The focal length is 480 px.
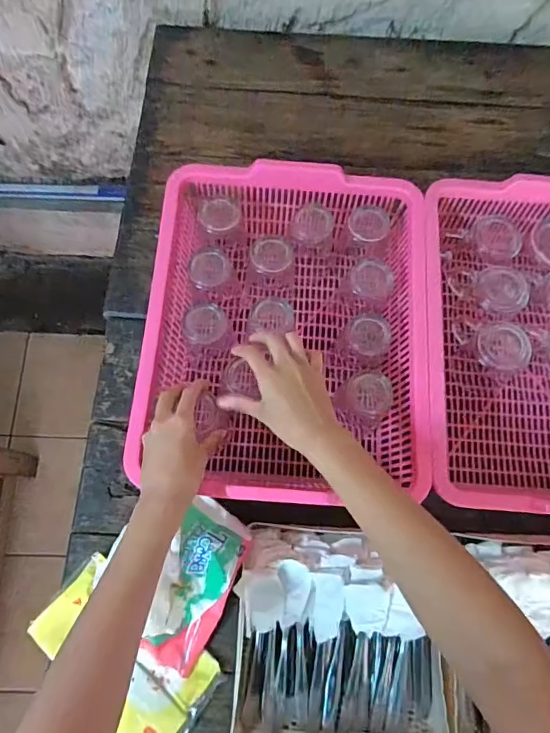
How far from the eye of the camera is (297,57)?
80.2cm

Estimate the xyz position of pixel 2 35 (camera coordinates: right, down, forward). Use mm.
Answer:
(-502, -608, 889)

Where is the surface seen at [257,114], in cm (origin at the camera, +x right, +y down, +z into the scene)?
(-2.7, -39.3, 75.4)

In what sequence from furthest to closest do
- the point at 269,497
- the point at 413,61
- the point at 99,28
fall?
the point at 99,28 > the point at 413,61 > the point at 269,497

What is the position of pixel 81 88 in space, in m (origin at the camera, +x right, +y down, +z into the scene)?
(-0.404, -0.579, 1.006)

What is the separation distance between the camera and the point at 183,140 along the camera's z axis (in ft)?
2.34

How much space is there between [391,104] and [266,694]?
0.82 m

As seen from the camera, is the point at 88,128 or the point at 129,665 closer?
the point at 129,665

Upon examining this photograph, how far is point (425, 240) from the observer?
22.20 inches

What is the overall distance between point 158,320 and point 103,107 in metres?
0.77

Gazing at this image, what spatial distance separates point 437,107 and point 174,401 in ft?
2.06

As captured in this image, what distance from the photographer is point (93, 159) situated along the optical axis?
1208 mm

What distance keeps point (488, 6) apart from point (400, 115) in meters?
0.24

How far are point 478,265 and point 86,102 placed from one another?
918mm

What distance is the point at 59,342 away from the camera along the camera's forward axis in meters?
1.36

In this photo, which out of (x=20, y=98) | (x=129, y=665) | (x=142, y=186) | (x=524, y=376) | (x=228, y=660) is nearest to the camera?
(x=129, y=665)

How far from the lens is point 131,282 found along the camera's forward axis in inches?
26.06

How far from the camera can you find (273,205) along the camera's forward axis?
577mm

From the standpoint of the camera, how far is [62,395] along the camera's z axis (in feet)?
4.40

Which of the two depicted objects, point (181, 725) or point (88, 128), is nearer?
point (181, 725)

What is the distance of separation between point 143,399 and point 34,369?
98.1 centimetres

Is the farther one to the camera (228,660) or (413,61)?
(413,61)

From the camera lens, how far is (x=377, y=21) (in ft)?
2.70
